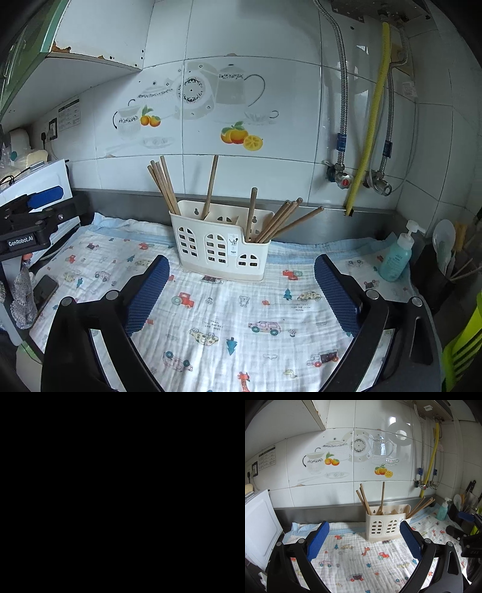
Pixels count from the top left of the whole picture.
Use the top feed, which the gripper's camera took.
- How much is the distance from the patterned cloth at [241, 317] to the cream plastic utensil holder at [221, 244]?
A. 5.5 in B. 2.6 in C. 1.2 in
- A.
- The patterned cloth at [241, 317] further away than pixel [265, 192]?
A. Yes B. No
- B.
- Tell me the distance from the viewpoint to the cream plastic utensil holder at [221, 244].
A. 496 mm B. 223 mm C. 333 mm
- C.
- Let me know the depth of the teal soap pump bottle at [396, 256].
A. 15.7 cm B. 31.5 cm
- B.
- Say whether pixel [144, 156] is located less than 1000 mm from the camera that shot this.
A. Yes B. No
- A.
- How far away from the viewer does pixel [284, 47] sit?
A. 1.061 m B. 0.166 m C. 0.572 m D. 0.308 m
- D.
